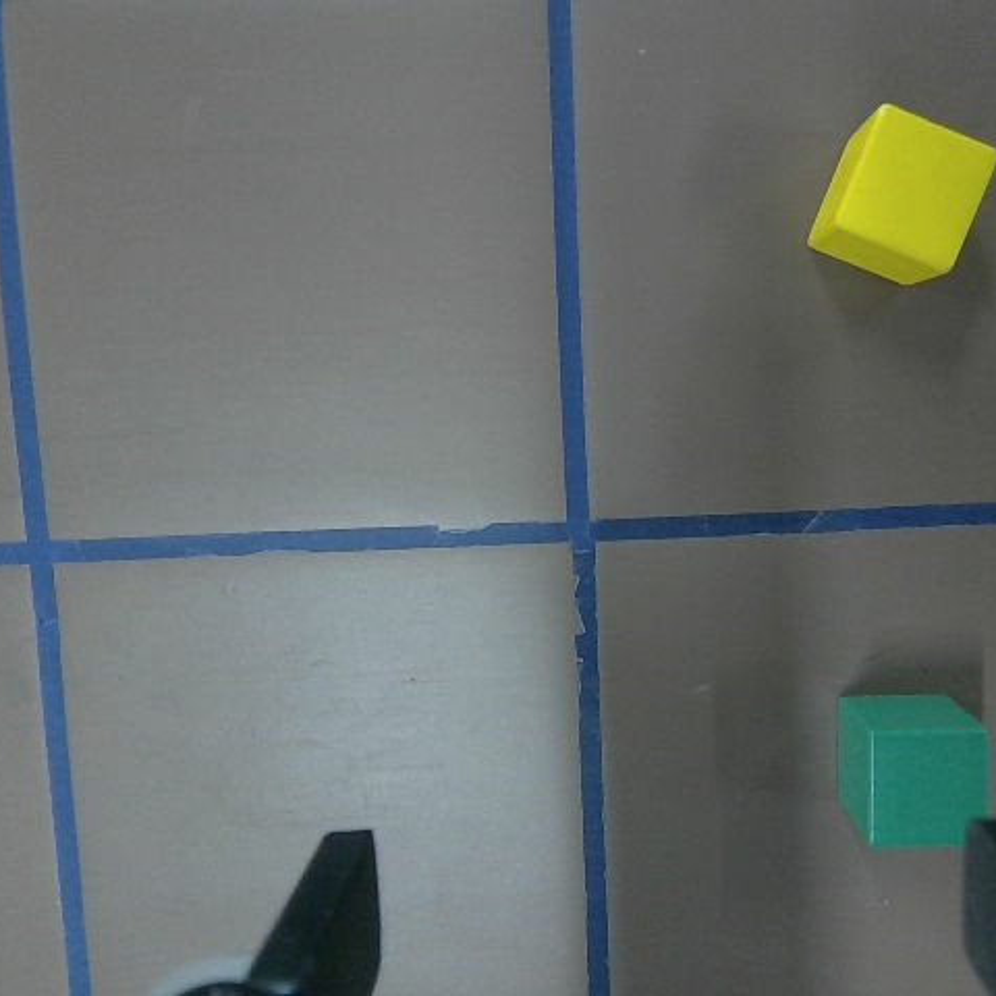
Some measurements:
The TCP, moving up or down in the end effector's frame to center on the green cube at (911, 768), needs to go 7.5 cm down.
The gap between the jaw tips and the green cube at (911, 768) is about 26.2 cm.
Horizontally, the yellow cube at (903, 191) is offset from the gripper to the right.
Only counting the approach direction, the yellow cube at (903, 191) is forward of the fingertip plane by 21.8 cm.
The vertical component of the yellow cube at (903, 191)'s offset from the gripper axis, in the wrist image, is 15.2 cm up.
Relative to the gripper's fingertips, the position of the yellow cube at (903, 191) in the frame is higher.
